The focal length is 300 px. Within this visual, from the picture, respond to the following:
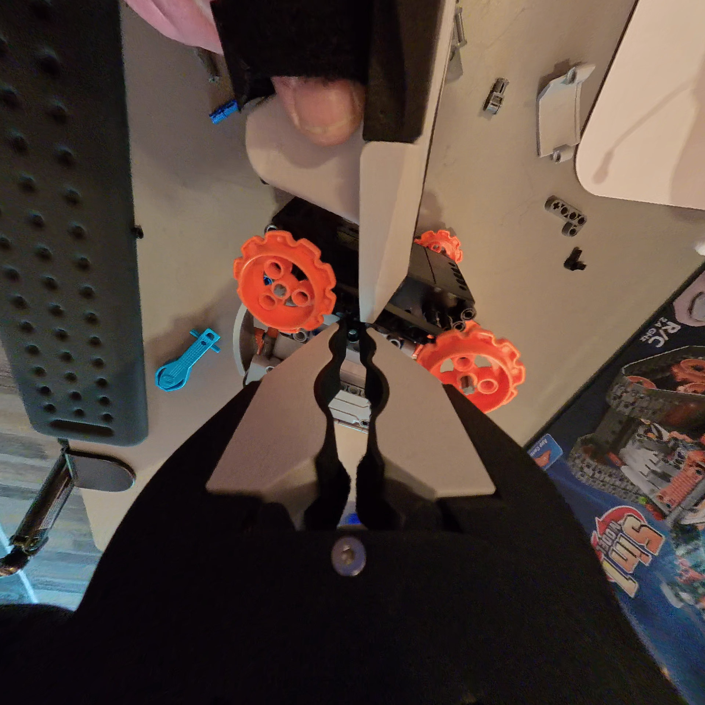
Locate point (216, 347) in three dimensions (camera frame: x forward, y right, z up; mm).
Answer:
(261, -120, 5)

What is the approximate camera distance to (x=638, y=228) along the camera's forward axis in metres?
0.222

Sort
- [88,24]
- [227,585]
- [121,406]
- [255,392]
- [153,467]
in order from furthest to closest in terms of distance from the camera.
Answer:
[153,467] > [121,406] > [88,24] > [255,392] > [227,585]

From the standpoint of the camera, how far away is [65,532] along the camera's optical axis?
2140mm

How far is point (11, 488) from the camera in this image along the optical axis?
187.6cm

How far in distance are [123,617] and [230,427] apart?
39mm

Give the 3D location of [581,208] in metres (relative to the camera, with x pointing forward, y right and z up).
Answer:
(0.214, 0.166, 0.105)

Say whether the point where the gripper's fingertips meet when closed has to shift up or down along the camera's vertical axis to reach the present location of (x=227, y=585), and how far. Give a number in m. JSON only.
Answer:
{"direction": "down", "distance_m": 0.051}

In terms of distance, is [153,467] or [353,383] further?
[153,467]

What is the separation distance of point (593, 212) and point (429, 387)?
0.226 metres

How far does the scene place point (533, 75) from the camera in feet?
0.579

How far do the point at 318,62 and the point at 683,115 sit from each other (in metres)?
0.256

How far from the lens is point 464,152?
19.6 cm

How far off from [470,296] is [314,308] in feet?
0.253

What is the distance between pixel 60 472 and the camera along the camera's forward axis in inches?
14.41

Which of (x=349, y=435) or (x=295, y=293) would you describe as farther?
(x=349, y=435)

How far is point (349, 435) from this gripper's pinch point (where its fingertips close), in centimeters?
20.4

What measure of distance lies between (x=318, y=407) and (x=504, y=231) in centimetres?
21.3

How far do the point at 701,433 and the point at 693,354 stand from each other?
0.059m

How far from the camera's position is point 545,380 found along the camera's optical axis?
0.294 metres

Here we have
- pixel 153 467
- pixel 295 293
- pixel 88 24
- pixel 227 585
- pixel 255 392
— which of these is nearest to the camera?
pixel 227 585

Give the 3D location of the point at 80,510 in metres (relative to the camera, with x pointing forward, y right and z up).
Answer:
(2.005, -1.843, -1.069)

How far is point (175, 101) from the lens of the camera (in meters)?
0.179

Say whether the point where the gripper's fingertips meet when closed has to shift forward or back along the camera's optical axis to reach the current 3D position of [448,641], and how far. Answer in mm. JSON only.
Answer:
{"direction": "back", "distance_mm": 112}

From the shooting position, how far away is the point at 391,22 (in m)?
0.062

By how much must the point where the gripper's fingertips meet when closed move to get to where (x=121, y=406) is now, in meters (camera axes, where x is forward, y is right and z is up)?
(0.123, -0.215, -0.065)

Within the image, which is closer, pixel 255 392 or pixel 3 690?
pixel 255 392
